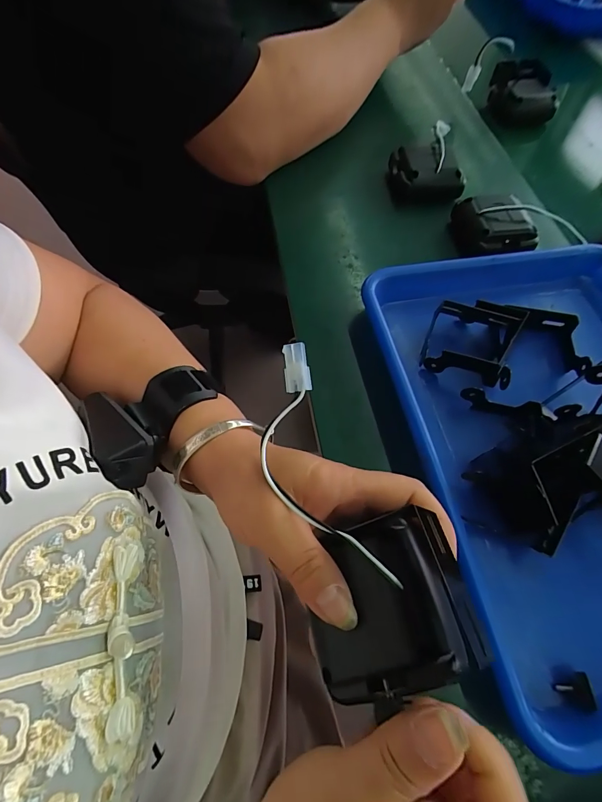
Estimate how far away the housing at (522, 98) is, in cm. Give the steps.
Edges: (486, 98), (557, 98)
True size ≈ 9.1 cm
Apparent size = 557 − 486 = 71 px
Focal length ≈ 380 px
Depth = focal length × true size / apparent size = 380 × 9.1 / 71 = 48.7 cm
